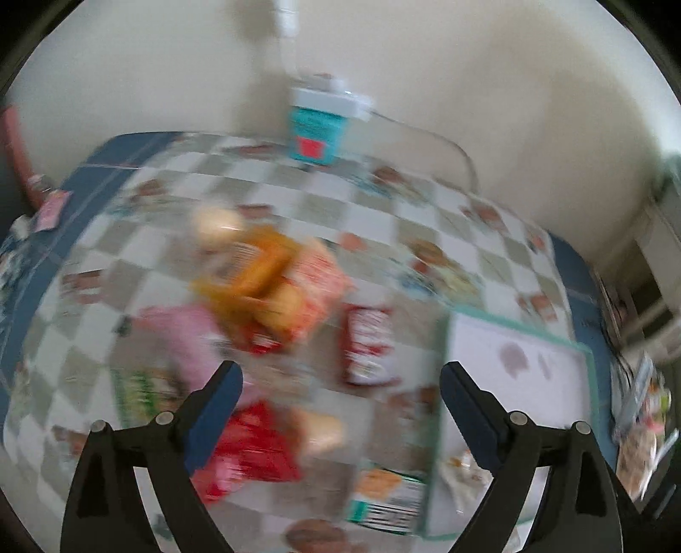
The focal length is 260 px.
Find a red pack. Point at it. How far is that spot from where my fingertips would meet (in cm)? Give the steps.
Where the fingertips would meet: pixel (338, 360), depth ≈ 13.1 cm
Red pack: pixel (368, 345), depth ≈ 22.1 cm
Forward = object depth - fingertip depth = 22.1 - 13.1 = 9.0 cm
Right of the fingertips ≈ 2.6 cm
Down from the fingertips ≈ 1.1 cm
Total distance = √(forward² + right² + down²) = √(9.0² + 2.6² + 1.1²) = 9.4 cm
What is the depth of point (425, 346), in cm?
25.7
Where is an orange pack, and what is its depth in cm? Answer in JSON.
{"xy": [268, 283], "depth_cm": 23.0}
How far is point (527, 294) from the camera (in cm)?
32.7
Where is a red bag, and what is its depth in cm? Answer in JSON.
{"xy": [251, 451], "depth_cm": 14.8}
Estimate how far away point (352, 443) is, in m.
0.196
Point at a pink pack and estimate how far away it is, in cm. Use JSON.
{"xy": [187, 336], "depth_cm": 18.1}
